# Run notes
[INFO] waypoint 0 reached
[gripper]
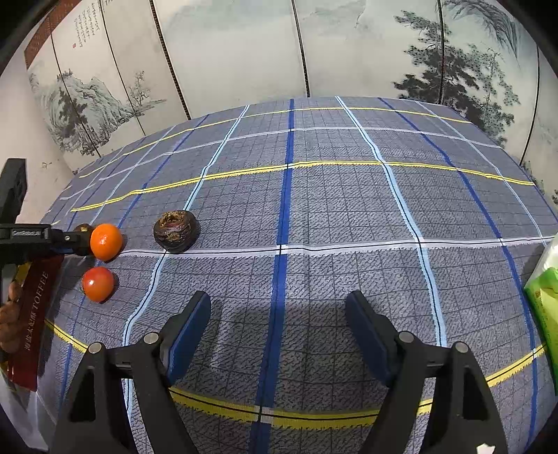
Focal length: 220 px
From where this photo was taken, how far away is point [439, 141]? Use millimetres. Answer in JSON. {"answer_mm": 228}
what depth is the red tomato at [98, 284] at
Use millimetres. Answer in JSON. {"answer_mm": 137}
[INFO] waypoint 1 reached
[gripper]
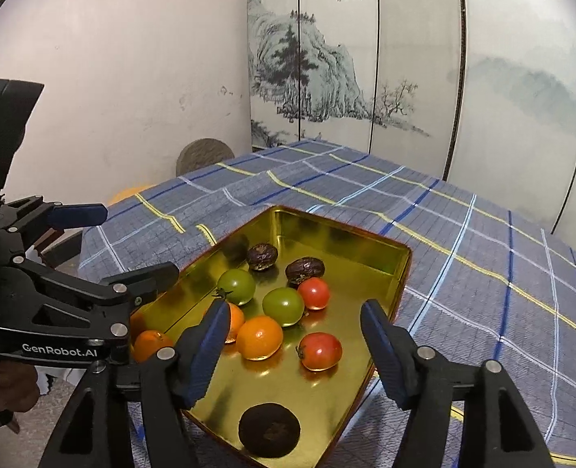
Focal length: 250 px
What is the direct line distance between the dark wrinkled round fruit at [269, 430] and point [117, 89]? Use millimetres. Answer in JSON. {"answer_mm": 1685}
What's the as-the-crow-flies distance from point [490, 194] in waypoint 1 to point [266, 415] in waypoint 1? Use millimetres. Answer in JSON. {"answer_mm": 966}
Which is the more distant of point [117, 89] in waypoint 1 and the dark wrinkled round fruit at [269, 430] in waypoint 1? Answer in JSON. {"answer": "point [117, 89] in waypoint 1"}
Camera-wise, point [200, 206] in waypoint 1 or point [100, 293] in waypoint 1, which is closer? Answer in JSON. {"answer": "point [100, 293] in waypoint 1"}
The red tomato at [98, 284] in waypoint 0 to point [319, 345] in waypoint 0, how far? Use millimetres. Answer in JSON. {"answer_mm": 184}
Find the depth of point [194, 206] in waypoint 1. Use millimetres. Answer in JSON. {"answer_mm": 389}
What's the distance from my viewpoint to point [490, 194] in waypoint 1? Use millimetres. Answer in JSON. {"answer_mm": 681}
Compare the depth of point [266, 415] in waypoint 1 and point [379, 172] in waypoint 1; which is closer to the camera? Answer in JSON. {"answer": "point [266, 415] in waypoint 1"}
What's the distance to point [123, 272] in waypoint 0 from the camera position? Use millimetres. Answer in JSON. {"answer_mm": 167}
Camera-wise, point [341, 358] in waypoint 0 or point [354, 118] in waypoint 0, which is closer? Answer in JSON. {"answer": "point [341, 358] in waypoint 0"}
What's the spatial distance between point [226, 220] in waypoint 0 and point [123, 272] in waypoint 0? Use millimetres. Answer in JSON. {"answer_mm": 117}
